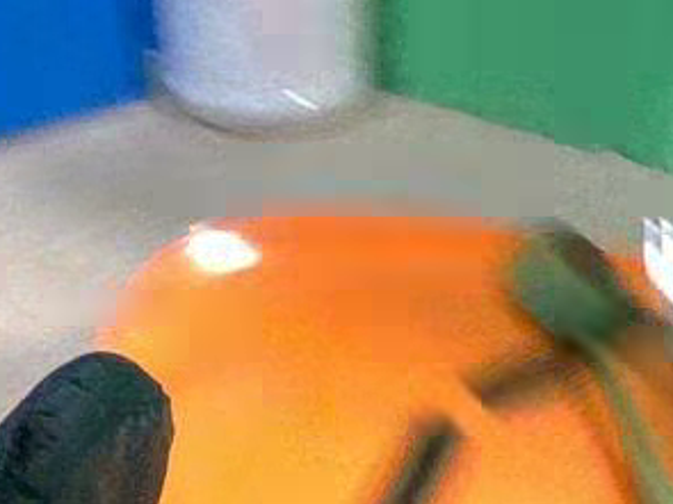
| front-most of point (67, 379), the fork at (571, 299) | Point (67, 379) |
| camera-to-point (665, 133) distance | 0.447 m |
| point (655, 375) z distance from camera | 0.290 m |
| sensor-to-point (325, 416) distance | 0.288 m |
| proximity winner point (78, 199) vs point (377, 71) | Point (78, 199) |
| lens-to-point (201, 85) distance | 0.490 m |
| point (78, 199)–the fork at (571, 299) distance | 0.235 m |
